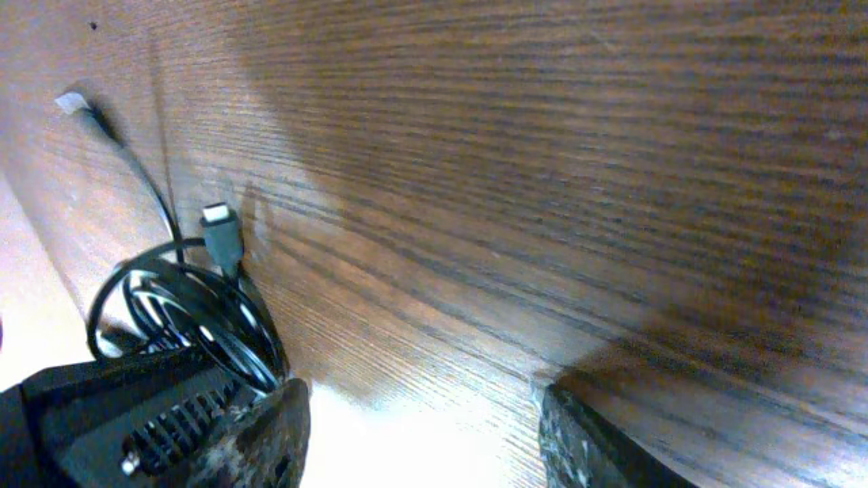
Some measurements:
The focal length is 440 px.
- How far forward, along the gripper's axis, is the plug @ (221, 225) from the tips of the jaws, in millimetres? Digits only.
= 80
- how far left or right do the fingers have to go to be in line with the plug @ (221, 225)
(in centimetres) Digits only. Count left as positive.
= +7.8
